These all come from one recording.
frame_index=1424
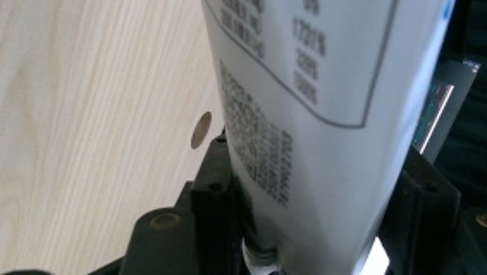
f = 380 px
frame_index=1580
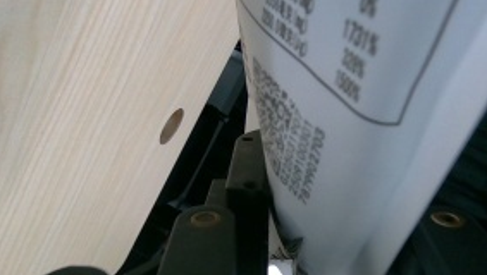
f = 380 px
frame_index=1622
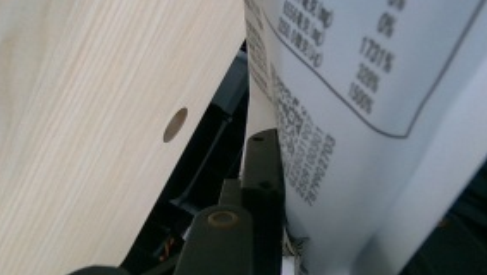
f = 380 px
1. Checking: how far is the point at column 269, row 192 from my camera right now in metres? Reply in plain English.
The point at column 269, row 192 lies at roughly 0.084 m from the camera.
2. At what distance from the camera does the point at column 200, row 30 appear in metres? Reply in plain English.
In this image, the depth of the point at column 200, row 30 is roughly 0.376 m.
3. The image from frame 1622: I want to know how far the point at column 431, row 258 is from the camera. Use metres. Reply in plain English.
The point at column 431, row 258 sits 0.060 m from the camera.
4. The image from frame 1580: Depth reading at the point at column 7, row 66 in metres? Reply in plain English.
Seen from the camera, the point at column 7, row 66 lies at a depth of 0.197 m.
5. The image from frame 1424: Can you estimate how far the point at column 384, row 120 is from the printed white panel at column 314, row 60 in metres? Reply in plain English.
In the real scene, the printed white panel at column 314, row 60 and the point at column 384, row 120 are separated by 0.013 m, point to point.
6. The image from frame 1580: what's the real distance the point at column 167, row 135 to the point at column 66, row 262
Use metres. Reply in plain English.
The distance separating the point at column 167, row 135 and the point at column 66, row 262 is roughly 0.171 m.
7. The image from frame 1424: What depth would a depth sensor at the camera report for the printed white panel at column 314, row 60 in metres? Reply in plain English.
The printed white panel at column 314, row 60 has a depth from the camera of 0.050 m.
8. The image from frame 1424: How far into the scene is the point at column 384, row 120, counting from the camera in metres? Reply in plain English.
The camera's distance to the point at column 384, row 120 comes out to 0.051 m.
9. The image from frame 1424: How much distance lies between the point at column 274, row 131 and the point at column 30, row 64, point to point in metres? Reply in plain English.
The point at column 274, row 131 and the point at column 30, row 64 are 0.174 m apart.
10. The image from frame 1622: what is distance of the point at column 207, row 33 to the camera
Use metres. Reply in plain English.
The z-distance from the camera to the point at column 207, row 33 is 0.395 m.
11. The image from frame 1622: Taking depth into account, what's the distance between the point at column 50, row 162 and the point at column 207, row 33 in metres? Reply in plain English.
The estimated distance from the point at column 207, row 33 to the point at column 50, row 162 is 0.200 m.
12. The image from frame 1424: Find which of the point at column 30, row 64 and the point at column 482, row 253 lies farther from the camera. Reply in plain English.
Of the point at column 30, row 64 and the point at column 482, row 253, the one farther from the camera is the point at column 30, row 64.
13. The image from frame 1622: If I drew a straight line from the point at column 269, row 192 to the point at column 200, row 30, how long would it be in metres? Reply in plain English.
Going straight from the point at column 269, row 192 to the point at column 200, row 30 covers 0.318 m.
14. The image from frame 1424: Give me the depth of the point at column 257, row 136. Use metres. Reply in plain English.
The point at column 257, row 136 appears at a camera distance of 0.067 m.
